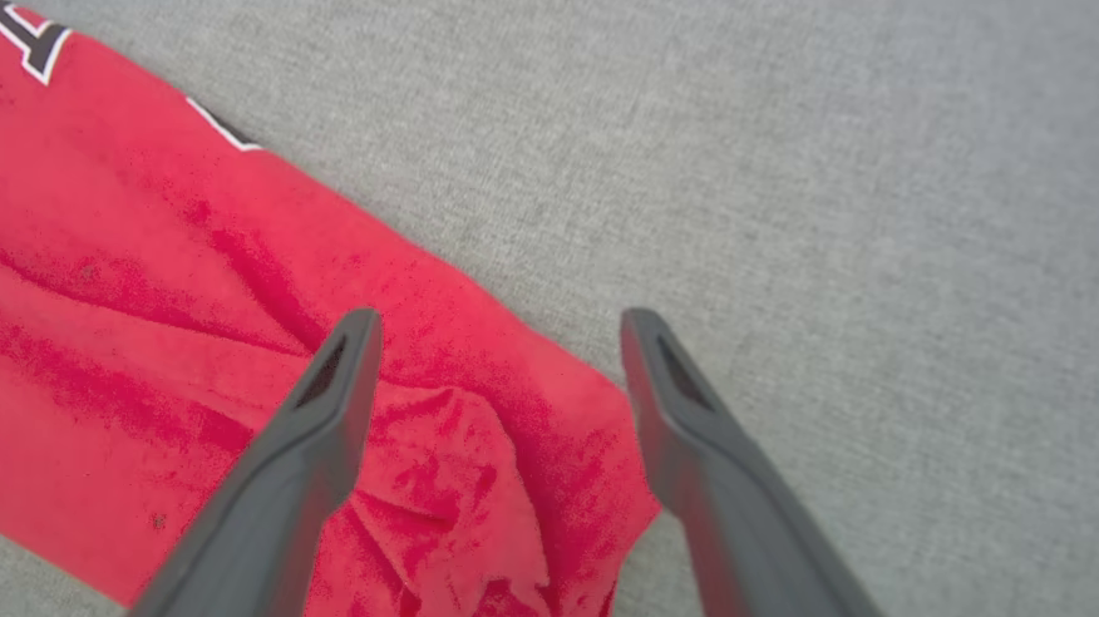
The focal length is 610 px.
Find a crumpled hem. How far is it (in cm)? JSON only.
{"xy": [444, 526], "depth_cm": 15.2}
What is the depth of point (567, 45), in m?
0.201
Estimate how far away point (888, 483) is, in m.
0.157
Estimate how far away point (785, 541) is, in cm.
6.6
